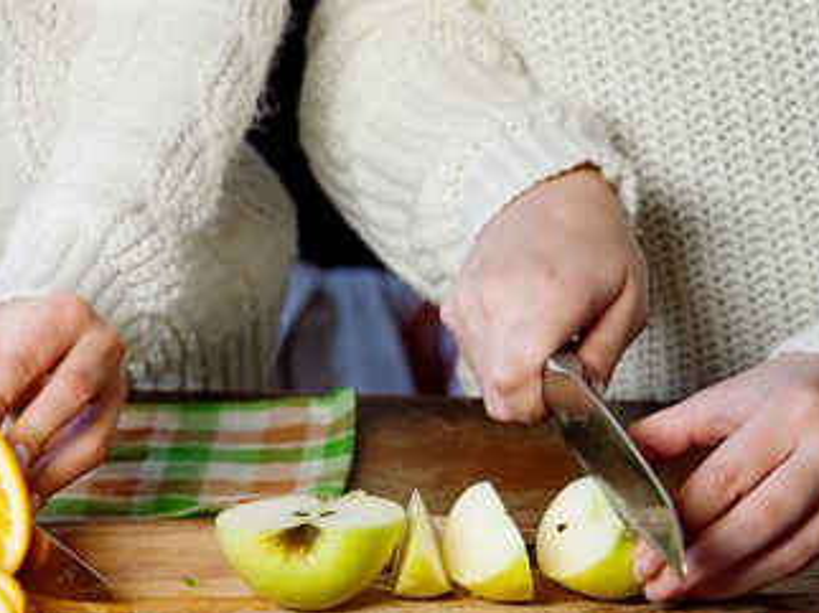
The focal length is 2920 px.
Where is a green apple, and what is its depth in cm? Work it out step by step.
Position in the image: (311, 545)
Edges: (225, 550), (398, 540)
Apparent size = √((398 - 225)² + (550 - 540)²) = 173 px
Actual size ≈ 6.9 cm
Depth = focal length × actual size / apparent size = 2920 × 6.9 / 173 = 116.5 cm
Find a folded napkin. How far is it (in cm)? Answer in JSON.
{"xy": [130, 471], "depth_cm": 135.9}
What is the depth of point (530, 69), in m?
1.404
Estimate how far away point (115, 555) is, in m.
1.223
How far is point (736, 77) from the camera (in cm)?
133.8
